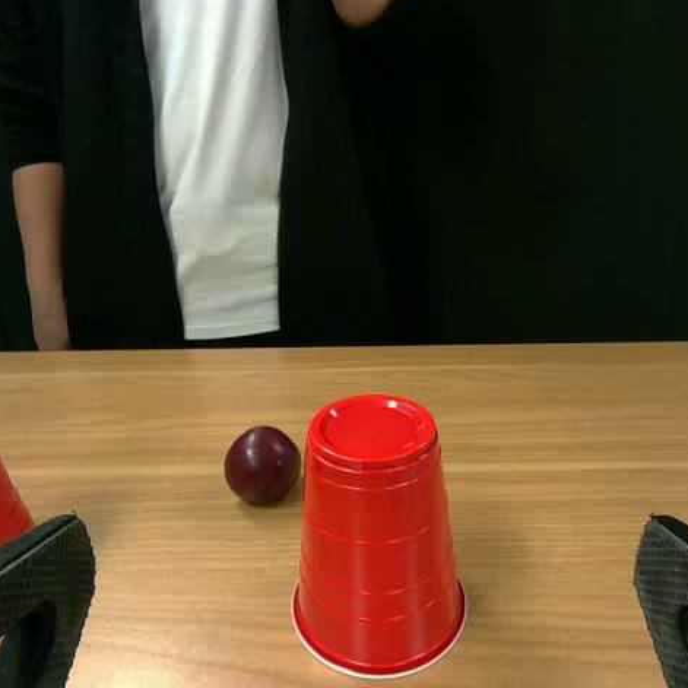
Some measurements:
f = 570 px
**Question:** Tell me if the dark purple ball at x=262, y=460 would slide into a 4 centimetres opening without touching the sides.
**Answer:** no

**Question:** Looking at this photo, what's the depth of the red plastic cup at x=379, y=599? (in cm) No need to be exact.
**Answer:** ~26 centimetres

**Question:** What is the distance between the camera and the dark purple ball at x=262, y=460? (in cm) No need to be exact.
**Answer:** ~38 centimetres

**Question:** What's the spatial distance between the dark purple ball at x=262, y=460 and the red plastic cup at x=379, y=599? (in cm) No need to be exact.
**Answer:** ~14 centimetres

